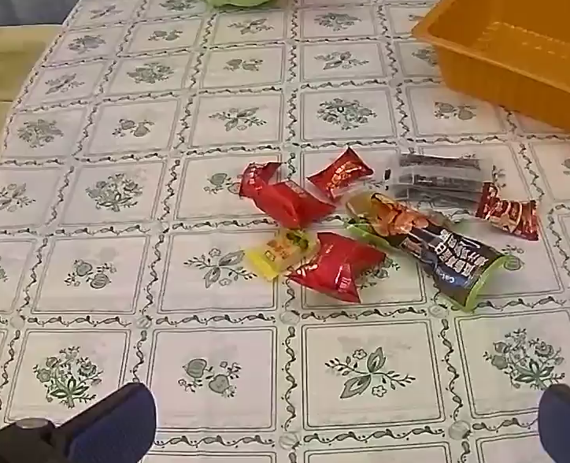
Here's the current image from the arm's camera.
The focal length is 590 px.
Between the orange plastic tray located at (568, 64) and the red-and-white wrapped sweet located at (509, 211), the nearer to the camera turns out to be the red-and-white wrapped sweet.
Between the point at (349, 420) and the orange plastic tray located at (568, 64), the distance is 45.2 cm.
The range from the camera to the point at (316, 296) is 39.8 cm.
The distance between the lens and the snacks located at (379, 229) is 40.7 cm.
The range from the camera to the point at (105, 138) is 53.6 cm.
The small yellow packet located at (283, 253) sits 41.0 cm from the camera.
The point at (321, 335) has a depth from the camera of 37.7 cm.
